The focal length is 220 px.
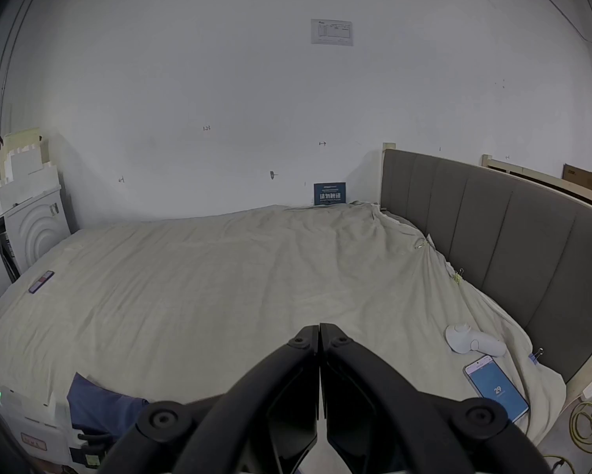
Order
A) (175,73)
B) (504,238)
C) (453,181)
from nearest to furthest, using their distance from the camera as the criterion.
(504,238), (453,181), (175,73)

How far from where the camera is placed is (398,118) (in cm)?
104.1

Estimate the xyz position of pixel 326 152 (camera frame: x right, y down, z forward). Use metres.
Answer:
(0.158, -0.449, 1.127)

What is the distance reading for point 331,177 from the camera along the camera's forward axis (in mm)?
1184

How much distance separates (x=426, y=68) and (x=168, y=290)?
5.317 ft

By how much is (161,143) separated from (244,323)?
3.686 ft

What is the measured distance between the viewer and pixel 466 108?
0.98 m

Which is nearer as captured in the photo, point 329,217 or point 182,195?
point 329,217

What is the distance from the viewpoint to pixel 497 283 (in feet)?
1.16

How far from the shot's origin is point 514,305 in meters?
0.29

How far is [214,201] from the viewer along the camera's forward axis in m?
1.21

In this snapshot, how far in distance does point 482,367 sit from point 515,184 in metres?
0.38

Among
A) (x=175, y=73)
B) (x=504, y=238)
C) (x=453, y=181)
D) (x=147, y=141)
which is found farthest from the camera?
(x=147, y=141)

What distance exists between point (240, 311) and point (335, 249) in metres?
0.36

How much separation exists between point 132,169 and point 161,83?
52.7 cm

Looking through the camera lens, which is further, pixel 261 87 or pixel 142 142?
pixel 142 142

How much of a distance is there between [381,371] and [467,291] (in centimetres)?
52.5

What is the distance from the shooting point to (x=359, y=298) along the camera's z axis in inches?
19.43

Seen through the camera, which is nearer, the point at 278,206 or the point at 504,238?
the point at 504,238

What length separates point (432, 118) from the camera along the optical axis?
3.386ft

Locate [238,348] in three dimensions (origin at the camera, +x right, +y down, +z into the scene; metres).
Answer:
(-0.120, 0.220, 0.404)

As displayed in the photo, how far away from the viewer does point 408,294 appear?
1.553ft

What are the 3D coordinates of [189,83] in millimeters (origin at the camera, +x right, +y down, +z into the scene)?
(-597, -801, 926)
